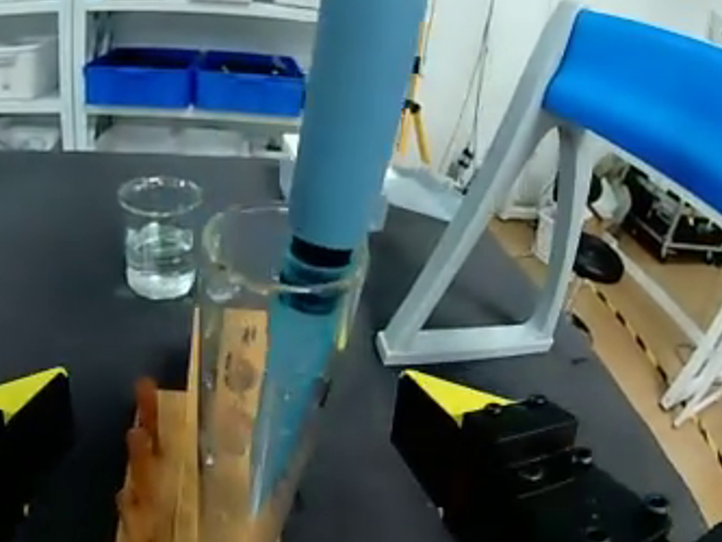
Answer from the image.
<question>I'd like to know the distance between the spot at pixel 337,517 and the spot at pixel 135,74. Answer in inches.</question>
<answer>Approximately 63.9 in</answer>
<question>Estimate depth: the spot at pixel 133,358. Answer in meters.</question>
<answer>Approximately 0.282 m</answer>
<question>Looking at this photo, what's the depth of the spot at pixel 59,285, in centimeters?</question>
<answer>Approximately 32.0 cm</answer>
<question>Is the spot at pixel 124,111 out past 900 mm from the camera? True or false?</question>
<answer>True</answer>
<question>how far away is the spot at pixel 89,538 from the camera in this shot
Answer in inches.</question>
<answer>Approximately 6.8 in</answer>
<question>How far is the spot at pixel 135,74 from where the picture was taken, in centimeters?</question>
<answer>Approximately 137.9 cm</answer>
